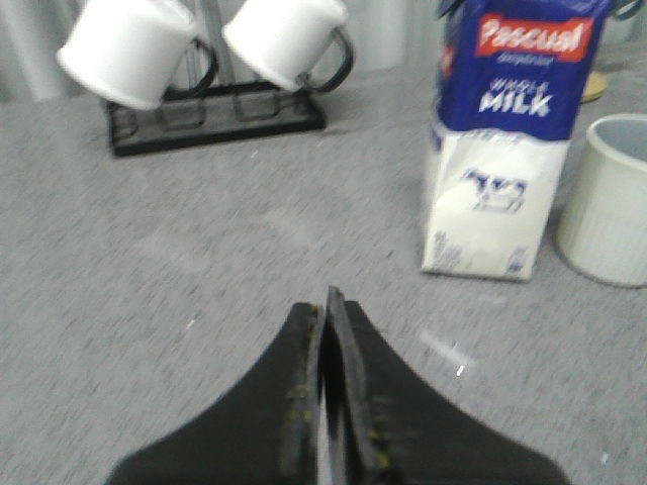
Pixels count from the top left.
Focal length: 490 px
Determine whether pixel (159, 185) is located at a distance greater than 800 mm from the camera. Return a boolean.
False

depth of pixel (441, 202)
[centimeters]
About 31.9 cm

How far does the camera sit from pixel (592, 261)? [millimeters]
About 343 mm

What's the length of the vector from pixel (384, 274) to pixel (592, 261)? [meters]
About 0.142 m

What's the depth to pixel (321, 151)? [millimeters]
About 508 mm

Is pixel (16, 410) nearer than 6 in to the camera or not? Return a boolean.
False

